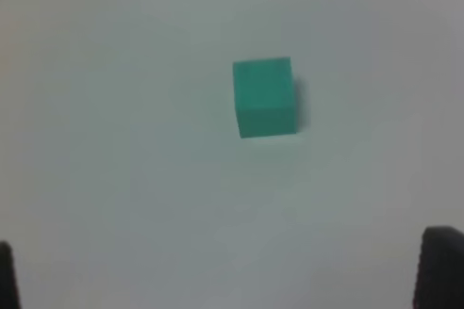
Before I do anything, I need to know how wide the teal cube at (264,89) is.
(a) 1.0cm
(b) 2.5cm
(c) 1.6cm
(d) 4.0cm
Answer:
(d) 4.0cm
